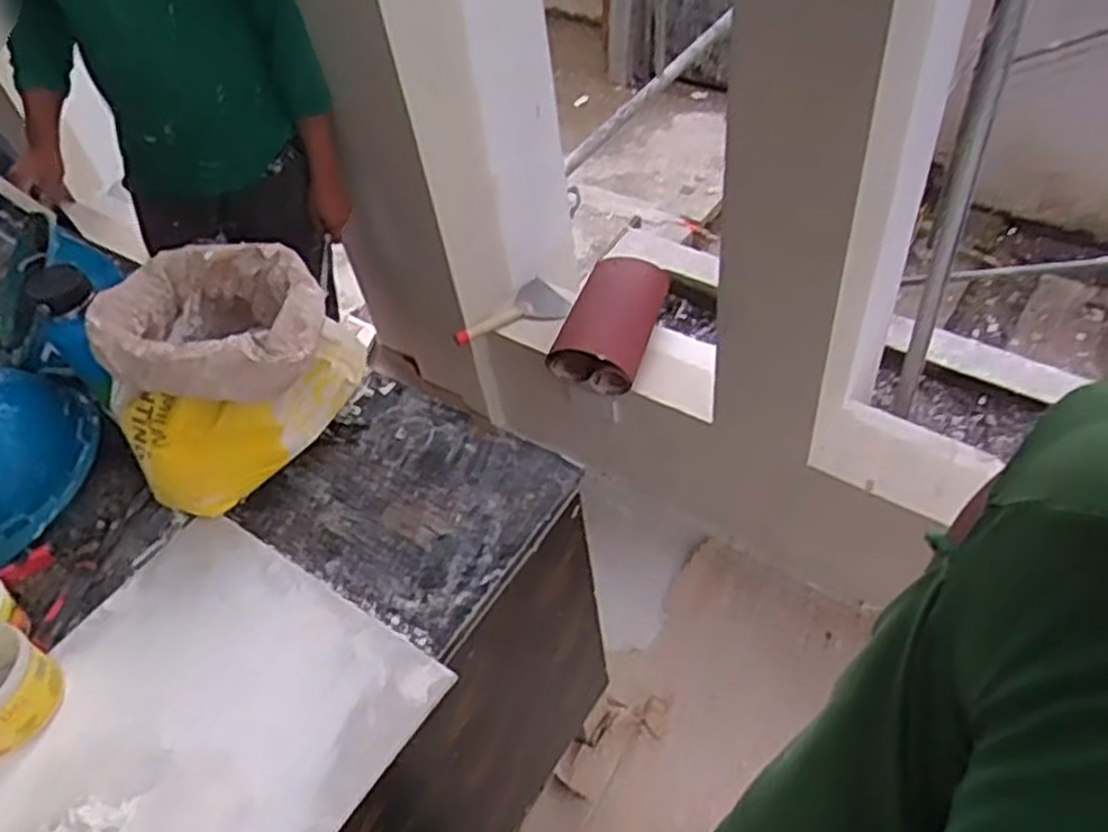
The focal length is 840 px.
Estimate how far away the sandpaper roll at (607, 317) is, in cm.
175.6
